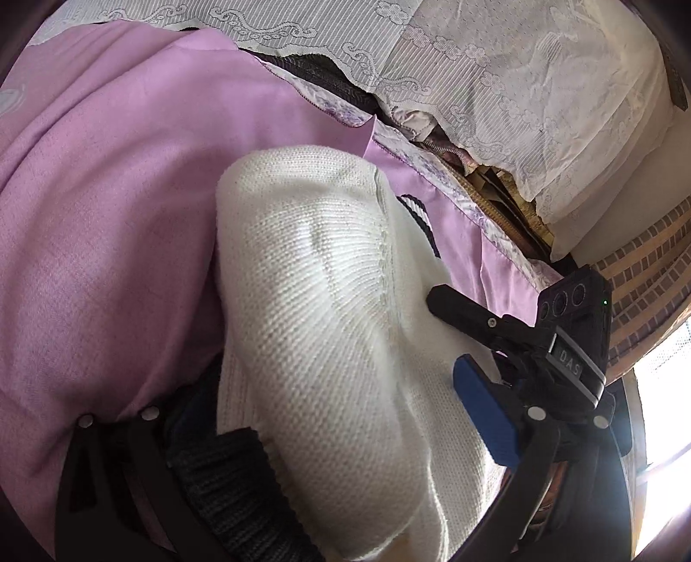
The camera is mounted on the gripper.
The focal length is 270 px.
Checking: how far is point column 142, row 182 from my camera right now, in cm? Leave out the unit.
9.0

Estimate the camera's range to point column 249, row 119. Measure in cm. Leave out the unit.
18.7

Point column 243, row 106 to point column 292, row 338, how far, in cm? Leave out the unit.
22.2

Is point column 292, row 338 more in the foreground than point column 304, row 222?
Yes

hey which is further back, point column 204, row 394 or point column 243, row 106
point column 243, row 106

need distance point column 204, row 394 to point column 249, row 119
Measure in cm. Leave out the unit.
21.3

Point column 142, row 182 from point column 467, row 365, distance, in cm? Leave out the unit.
16.7

